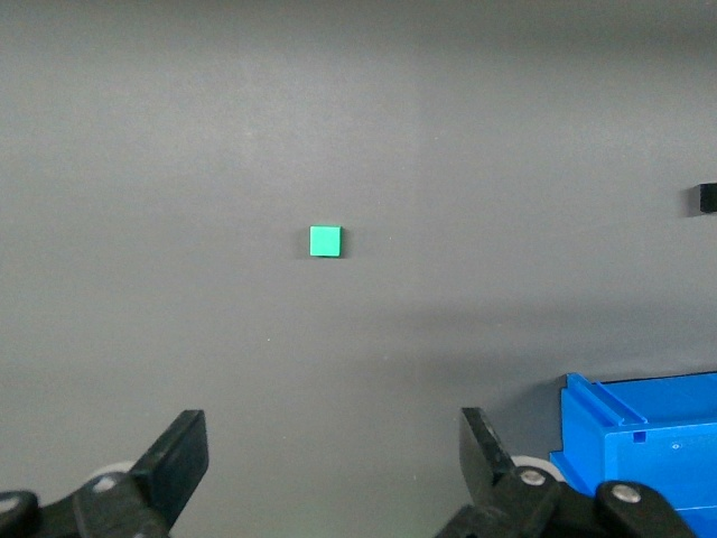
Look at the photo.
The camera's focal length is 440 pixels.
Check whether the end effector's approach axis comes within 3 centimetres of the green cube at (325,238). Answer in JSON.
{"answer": false}
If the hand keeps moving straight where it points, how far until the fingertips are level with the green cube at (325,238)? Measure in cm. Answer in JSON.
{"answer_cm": 37.2}
